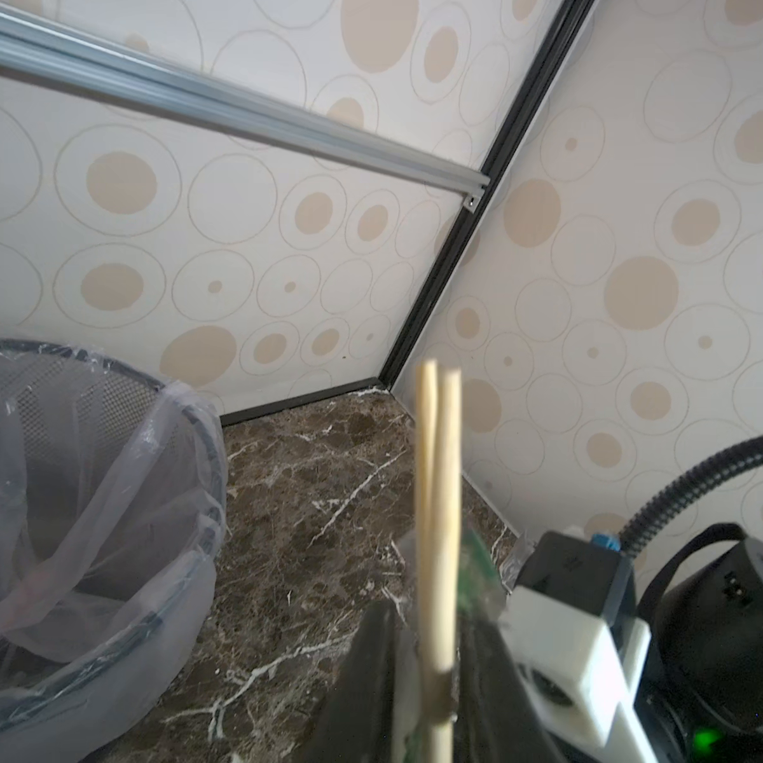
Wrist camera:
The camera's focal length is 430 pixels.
Could you work out how far sideways the hand must move to line up with the translucent bag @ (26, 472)? [inches] Round it. -> Left by 12 inches.
